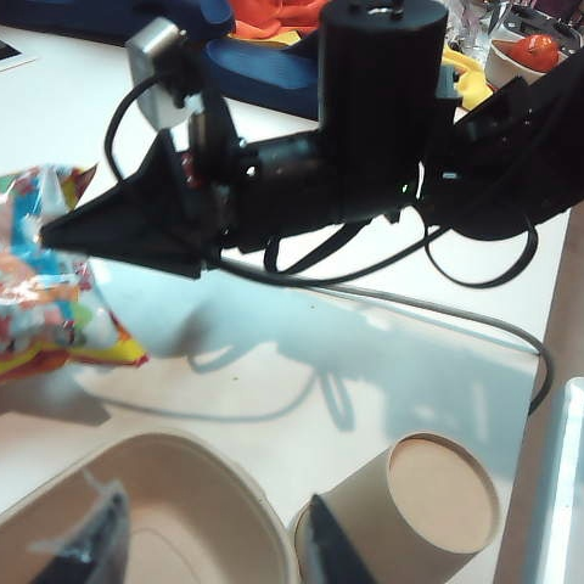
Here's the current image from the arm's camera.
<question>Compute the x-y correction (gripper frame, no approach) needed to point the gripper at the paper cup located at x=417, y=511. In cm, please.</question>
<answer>right 6.9 and down 11.0</answer>
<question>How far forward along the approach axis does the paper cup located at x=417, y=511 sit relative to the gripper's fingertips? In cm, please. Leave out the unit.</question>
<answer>9.2</answer>
